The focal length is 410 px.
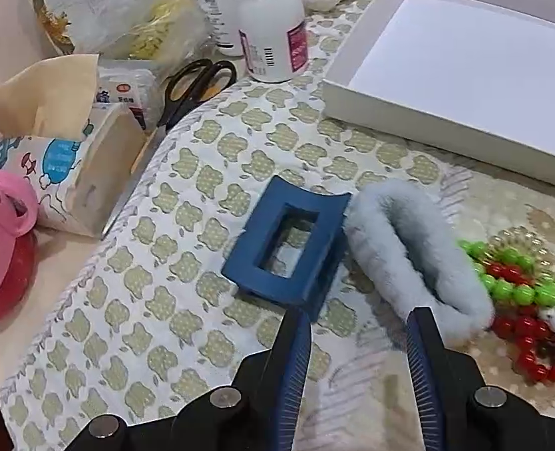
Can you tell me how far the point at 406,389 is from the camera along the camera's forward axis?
18.0 cm

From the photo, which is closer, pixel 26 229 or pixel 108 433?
pixel 108 433

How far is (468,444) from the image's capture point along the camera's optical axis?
0.064 m

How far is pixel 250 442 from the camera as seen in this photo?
7.3 centimetres

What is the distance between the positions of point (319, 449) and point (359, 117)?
0.642ft

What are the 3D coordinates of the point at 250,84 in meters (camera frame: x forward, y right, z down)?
(0.299, -0.023, -0.106)

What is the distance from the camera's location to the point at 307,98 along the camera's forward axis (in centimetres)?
27.9

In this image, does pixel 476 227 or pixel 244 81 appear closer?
pixel 476 227

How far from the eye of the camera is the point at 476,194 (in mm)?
221

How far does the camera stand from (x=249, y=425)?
77 mm

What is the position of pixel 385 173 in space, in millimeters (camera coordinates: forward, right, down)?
(240, 65, -32)

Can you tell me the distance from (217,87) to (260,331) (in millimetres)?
197

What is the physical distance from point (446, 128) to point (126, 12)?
257 mm

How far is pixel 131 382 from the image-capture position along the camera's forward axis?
209mm

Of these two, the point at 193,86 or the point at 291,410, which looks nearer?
the point at 291,410

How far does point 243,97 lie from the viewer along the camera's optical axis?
0.287 m

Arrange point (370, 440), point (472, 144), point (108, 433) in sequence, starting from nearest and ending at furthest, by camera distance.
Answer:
point (108, 433) → point (370, 440) → point (472, 144)

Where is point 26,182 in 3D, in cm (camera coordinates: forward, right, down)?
(22.6, -16.3, -2.5)

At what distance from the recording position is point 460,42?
285 mm

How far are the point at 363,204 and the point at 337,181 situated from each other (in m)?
0.065

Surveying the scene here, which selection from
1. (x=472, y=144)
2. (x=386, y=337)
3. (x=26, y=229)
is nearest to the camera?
(x=386, y=337)

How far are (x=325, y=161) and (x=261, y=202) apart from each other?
6.0 centimetres

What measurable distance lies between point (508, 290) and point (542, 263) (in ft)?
0.153
